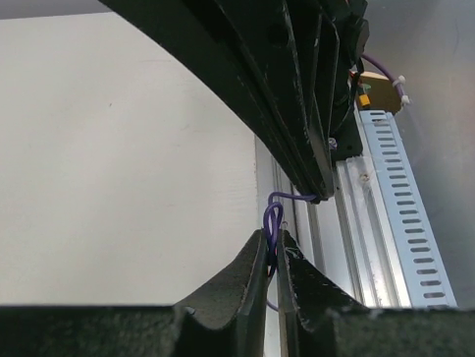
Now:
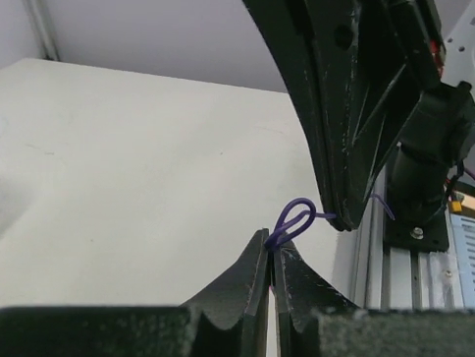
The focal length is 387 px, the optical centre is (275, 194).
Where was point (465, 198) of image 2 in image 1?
[371, 88]
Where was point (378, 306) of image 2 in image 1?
[308, 232]
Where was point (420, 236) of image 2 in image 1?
[334, 145]
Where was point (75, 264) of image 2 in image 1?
out of view
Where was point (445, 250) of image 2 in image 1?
[359, 153]
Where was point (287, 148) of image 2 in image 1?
[179, 80]
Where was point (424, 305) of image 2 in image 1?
[349, 213]
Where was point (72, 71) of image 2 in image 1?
out of view
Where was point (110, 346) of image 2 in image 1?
on the gripper
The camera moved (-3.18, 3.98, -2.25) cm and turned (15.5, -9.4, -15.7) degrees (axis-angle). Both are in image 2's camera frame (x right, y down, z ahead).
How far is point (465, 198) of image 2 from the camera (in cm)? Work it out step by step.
Same point in image 1: (371, 88)
Lens distortion: small
Corrected for the turn = (371, 88) rotated by (-15.5, 9.4, 15.7) degrees = (450, 231)
Disparity in y = 231 - 198 = 33 px
Pixels from centre = 231 - 194 = 37 px
Depth = (focal length * move down - pixels from centre * move ahead) / disparity = (387 * 3.98 - 37 * (-2.25)) / 33 = (1540.26 - (-83.25)) / 33 = 1623.51 / 33 = 49.2 cm
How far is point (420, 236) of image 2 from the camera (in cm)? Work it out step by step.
Same point in image 1: (334, 145)
Lens distortion: small
Corrected for the turn = (334, 145) rotated by (-15.5, 9.4, 15.7) degrees = (399, 277)
Disparity in y = 277 - 236 = 41 px
Pixels from centre = 277 - 194 = 83 px
Depth = (focal length * move down - pixels from centre * move ahead) / disparity = (387 * 3.98 - 83 * (-2.25)) / 41 = (1540.26 - (-186.75)) / 41 = 1727.01 / 41 = 42.1 cm
